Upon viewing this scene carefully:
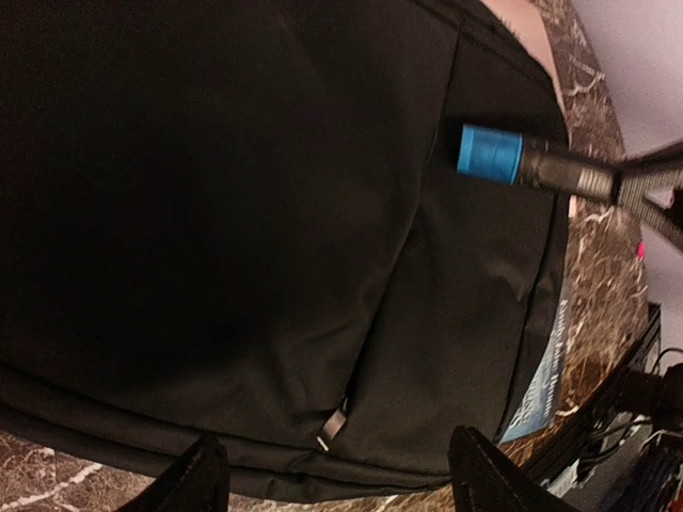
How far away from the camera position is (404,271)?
0.177 metres

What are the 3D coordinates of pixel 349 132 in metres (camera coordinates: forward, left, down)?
(0.155, -0.008, -0.055)

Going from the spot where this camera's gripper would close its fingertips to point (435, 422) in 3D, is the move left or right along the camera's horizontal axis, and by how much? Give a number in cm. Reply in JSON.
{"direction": "right", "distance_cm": 5.5}

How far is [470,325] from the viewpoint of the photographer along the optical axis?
0.631 ft

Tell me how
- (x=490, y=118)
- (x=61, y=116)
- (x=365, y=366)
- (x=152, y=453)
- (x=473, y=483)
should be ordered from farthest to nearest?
(x=490, y=118) → (x=365, y=366) → (x=152, y=453) → (x=61, y=116) → (x=473, y=483)

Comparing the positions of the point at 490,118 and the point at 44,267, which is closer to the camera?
the point at 44,267

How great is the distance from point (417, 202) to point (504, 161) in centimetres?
5.3

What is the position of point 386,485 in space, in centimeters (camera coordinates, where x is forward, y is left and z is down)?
(17.9, -3.1, 13.0)

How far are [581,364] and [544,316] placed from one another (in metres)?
0.226

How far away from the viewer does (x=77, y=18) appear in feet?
0.344

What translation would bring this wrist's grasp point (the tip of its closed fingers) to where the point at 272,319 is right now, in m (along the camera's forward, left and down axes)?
(0.054, 0.027, -0.029)

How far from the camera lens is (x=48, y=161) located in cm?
10.5

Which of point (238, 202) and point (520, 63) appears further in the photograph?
point (520, 63)

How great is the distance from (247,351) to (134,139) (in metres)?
0.095

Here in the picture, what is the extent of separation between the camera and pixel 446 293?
0.187 meters

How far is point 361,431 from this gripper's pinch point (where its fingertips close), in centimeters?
8.4

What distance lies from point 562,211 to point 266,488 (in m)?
0.244

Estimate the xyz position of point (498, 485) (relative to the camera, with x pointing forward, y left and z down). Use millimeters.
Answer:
(61, -35, 48)

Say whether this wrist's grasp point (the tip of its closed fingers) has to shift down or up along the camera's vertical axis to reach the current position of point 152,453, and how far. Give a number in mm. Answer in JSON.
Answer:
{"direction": "down", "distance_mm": 31}

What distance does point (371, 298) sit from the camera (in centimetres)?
16.3

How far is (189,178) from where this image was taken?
5.10 inches

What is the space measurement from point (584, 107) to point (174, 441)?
1.758ft

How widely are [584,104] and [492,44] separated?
11.61 inches

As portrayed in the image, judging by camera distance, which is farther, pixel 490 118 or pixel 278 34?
pixel 490 118

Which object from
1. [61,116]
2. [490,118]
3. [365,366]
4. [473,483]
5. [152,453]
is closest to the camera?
[473,483]

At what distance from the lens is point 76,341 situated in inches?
4.56

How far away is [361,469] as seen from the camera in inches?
6.62
